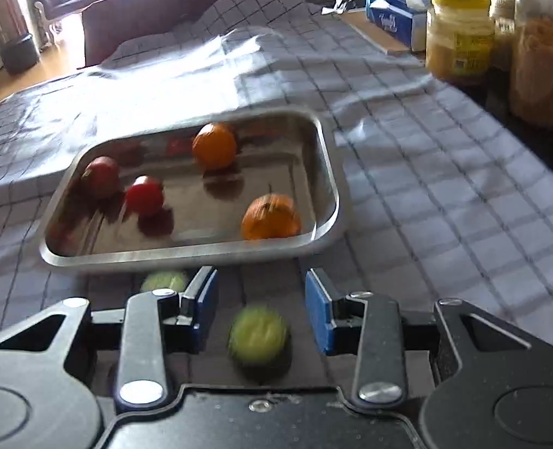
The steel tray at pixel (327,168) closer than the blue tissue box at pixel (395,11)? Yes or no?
yes
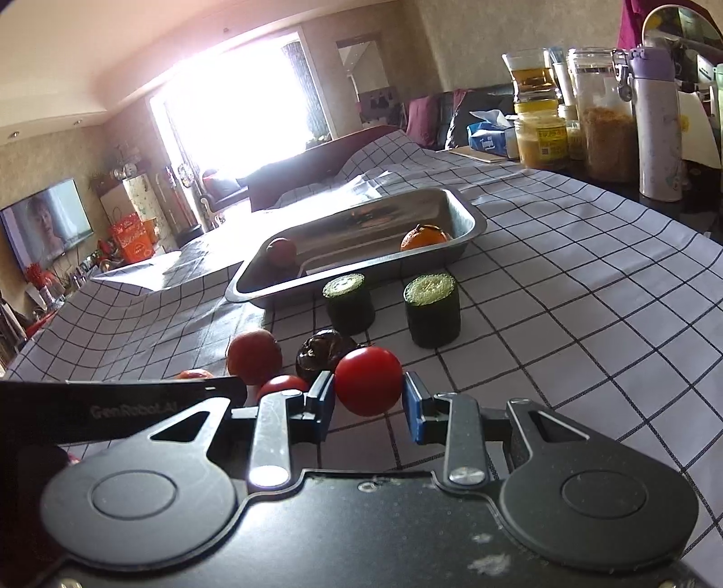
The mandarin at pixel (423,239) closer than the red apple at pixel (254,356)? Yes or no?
no
